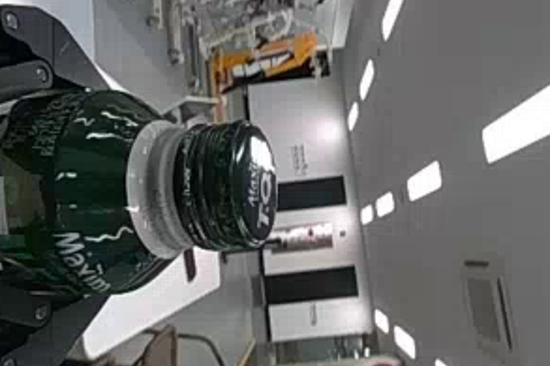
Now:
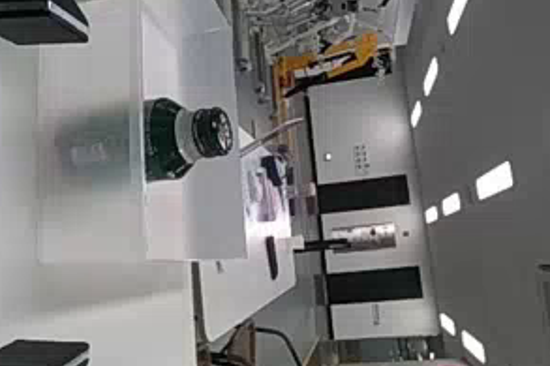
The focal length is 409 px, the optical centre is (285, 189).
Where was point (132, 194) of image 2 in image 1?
out of view
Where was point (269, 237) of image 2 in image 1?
hidden
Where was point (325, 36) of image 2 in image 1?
[262, 33]
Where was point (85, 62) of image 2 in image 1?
out of view
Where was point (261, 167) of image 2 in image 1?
hidden
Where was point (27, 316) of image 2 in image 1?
out of view
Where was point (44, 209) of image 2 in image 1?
out of view
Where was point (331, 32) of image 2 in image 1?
[268, 30]
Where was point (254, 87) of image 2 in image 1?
[186, 80]
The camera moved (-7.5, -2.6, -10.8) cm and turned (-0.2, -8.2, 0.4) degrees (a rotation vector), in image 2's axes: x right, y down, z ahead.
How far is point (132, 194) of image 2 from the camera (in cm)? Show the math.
In image 1: out of view, so can't triangulate
Depth: about 28.4 cm
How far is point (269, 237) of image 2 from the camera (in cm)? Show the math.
In image 1: hidden, so can't triangulate
Depth: about 153.4 cm
